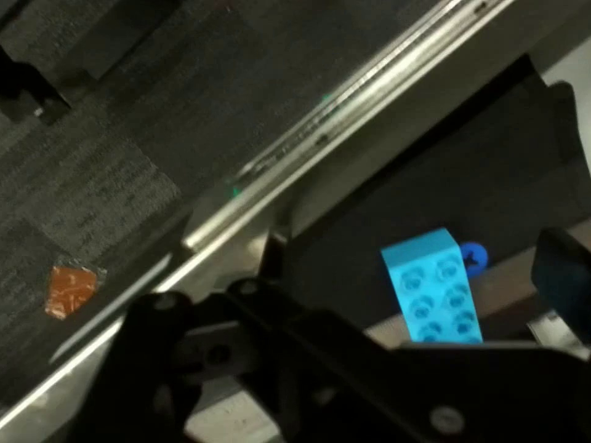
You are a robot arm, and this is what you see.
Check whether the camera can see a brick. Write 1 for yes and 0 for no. 1
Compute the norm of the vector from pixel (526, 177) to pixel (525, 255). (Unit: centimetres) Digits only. 4.0
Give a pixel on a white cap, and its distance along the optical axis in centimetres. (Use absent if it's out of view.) absent
